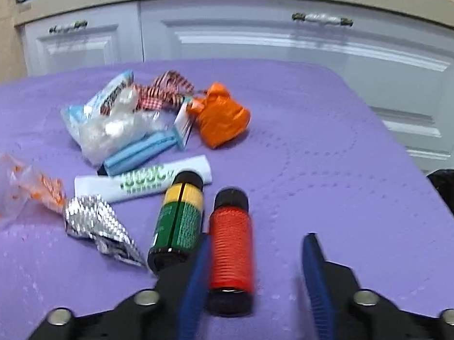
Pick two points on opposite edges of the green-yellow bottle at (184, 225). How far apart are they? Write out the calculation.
True size ≈ 2.3 cm
Edge pixels: (158, 218), (202, 230)
Size in the image = √((202 - 158)² + (230 - 218)²) = 46 px
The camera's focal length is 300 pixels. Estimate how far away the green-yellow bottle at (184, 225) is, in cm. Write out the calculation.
Distance = focal length · true size / size in the image = 300 · 2.3 / 46 = 15.0 cm
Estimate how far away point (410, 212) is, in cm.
18.1
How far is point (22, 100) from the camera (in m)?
0.35
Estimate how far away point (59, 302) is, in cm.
11.4
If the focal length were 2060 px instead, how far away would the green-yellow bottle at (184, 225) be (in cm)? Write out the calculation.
Distance = focal length · true size / size in the image = 2060 · 2.3 / 46 = 103.0 cm
